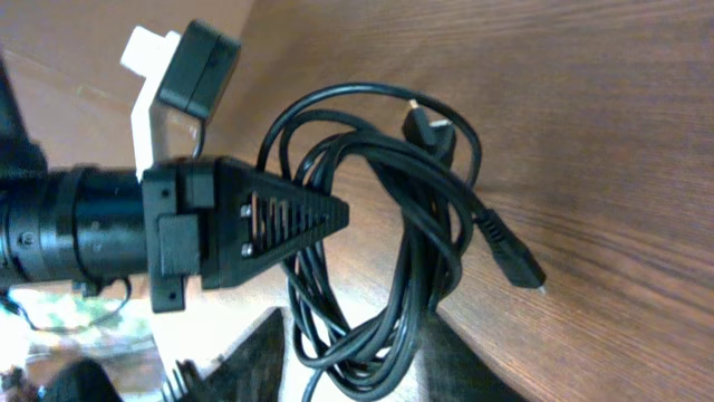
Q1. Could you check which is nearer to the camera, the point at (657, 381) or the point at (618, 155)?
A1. the point at (657, 381)

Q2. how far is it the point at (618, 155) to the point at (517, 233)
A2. 75 mm

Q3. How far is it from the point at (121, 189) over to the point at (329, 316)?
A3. 124 mm

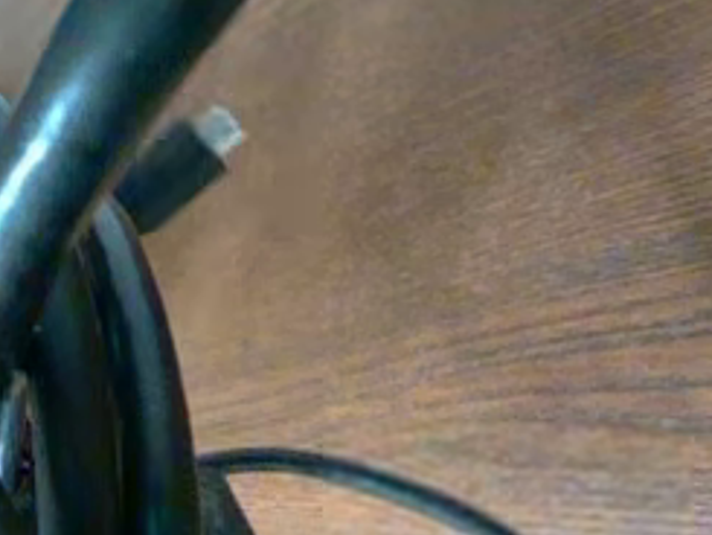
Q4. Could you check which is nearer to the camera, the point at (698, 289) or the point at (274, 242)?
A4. the point at (698, 289)

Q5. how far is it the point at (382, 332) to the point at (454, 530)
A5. 65 mm

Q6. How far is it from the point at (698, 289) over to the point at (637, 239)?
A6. 19 mm

